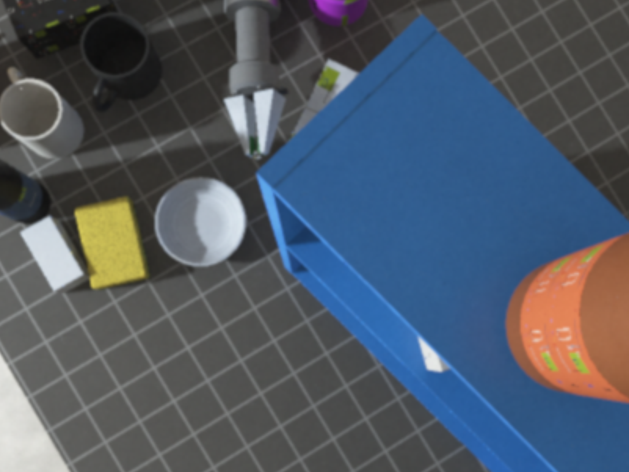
### The spot at [595, 193] and the bottle at pixel [0, 187]: how much farther off is the second one? In centimetres, please. Answer in JSON.
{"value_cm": 47.8}

### the camera and the mug at pixel [38, 115] more than 180 centimeters apart? Answer in JSON.
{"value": false}

### Is the spot at [355, 18] at less than 220 centimeters from the camera? Answer in JSON.
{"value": true}

